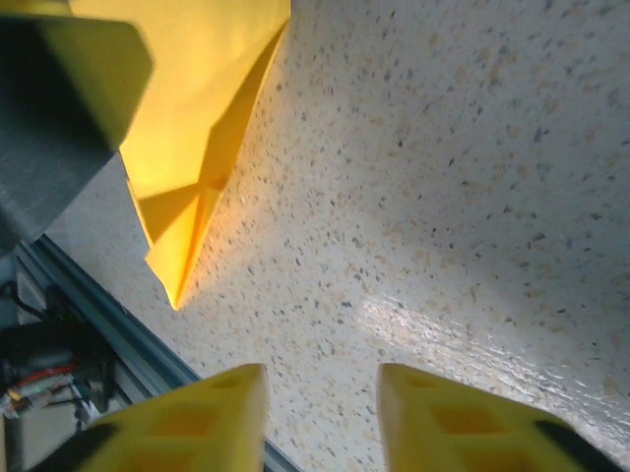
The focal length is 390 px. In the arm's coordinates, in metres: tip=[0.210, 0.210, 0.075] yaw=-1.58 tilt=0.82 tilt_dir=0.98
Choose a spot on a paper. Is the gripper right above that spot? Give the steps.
Paper: pixel (211, 46)
Going straight down, the gripper lands at: (441, 325)
Gap right in the picture ≈ -0.095 m
Gap up in the picture ≈ 0.121 m
Picture right, in the arm's axes = (cos(yaw), sin(yaw)) = (cos(-1.58), sin(-1.58)) = (-0.009, -1.000)
Picture up, in the arm's axes = (-sin(yaw), cos(yaw)) = (1.000, -0.009)
Move = gap right × picture right + gap up × picture up = -0.095 × (-0.009, -1.000) + 0.121 × (1.000, -0.009) = (0.122, 0.094) m
Target = tip + move = (0.210, 0.210) + (0.122, 0.094) = (0.332, 0.304) m
Length of the move = √(0.122² + 0.094²) = 0.154 m
Lined up (within 0.02 m)? 0.154 ≥ 0.02, so no
